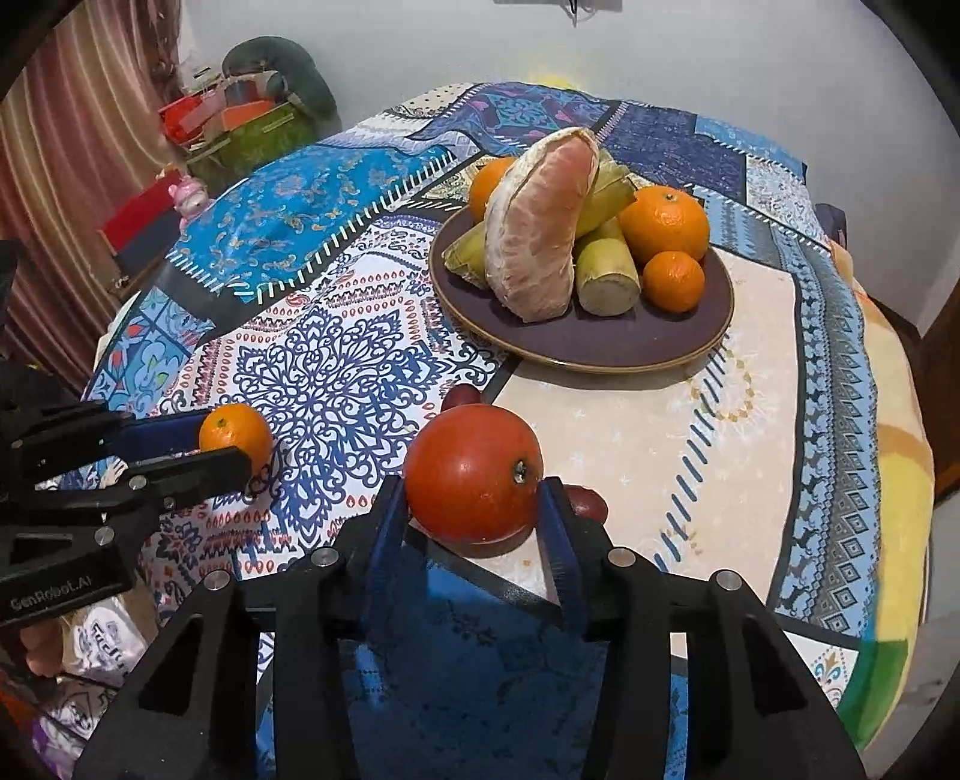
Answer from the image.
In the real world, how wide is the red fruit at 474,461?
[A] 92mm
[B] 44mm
B

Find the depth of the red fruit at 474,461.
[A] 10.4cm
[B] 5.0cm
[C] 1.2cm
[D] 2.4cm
A

